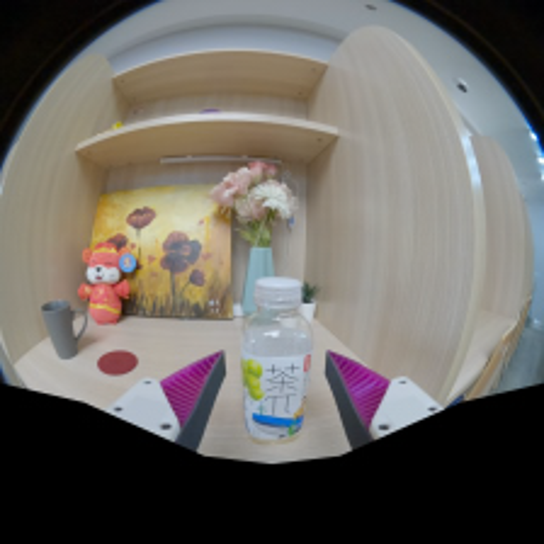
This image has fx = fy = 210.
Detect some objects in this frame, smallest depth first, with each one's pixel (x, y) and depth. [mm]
1. clear plastic bottle: [278, 341]; 156 mm
2. red round coaster: [117, 363]; 279 mm
3. red plush toy: [105, 287]; 431 mm
4. pink and white flowers: [253, 193]; 483 mm
5. light blue vase: [261, 263]; 529 mm
6. yellow flower painting: [178, 239]; 560 mm
7. small potted plant: [307, 307]; 572 mm

